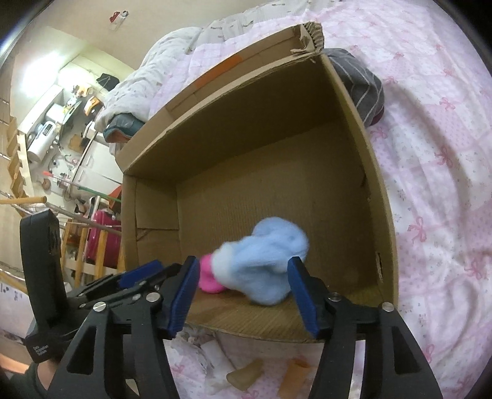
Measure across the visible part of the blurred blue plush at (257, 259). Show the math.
Real span ~ 7.6 cm
Edges: (240, 292), (280, 218)
Span in the image = sqrt((280 - 240)**2 + (292 - 218)**2) = 84 px
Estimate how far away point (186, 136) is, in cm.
18.3
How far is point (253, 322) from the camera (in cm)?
13.0
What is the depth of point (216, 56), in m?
0.529
